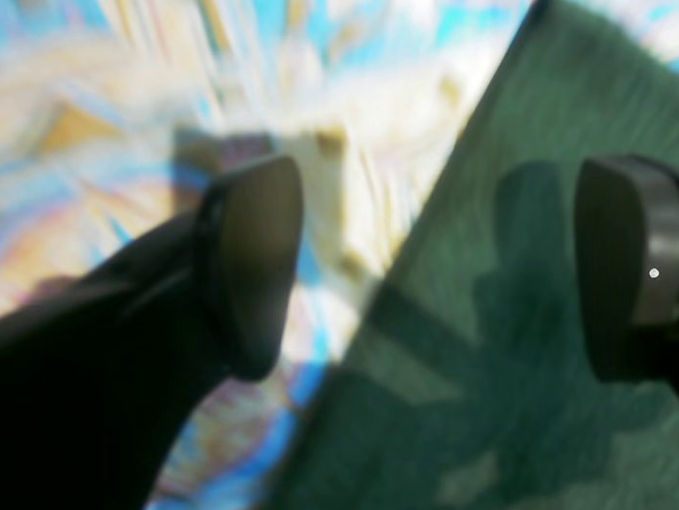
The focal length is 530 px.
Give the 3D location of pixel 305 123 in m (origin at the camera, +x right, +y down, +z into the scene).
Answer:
(-0.008, -0.033, 0.137)

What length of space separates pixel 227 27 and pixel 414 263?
7.5cm

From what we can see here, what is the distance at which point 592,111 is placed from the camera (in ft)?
0.428

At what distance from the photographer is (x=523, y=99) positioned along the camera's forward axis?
132 mm

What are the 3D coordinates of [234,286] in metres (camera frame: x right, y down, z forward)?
(-0.015, 0.005, 0.086)

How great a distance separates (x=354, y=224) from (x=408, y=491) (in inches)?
2.76

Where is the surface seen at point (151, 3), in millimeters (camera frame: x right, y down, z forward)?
(-45, -62, 139)

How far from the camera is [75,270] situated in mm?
142

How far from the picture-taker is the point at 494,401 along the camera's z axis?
0.446ft

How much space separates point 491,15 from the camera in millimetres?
132

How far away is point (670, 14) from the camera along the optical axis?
128mm

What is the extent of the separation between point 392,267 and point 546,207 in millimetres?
44

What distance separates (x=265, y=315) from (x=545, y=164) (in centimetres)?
8.3

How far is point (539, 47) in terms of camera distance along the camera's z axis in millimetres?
131

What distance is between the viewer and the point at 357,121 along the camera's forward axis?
0.136m

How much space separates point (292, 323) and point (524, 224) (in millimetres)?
65

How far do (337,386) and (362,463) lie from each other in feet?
0.069

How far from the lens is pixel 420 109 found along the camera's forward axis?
0.134 metres
